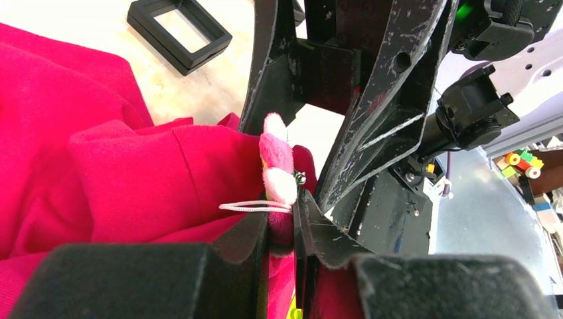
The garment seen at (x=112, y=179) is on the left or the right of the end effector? left
